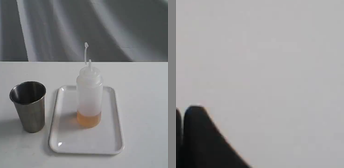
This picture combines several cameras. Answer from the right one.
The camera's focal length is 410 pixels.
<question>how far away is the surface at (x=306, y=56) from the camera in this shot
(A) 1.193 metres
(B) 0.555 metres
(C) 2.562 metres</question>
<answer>B</answer>
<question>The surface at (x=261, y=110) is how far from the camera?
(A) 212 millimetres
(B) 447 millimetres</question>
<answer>B</answer>
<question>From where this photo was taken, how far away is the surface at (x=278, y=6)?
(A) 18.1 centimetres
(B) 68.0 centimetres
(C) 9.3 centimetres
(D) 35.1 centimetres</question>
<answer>B</answer>
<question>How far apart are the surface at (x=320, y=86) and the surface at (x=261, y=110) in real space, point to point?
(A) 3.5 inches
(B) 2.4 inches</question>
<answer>A</answer>
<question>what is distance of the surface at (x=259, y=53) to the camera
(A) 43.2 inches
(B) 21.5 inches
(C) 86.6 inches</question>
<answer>B</answer>
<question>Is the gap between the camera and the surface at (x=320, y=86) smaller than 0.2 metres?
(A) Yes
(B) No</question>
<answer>B</answer>
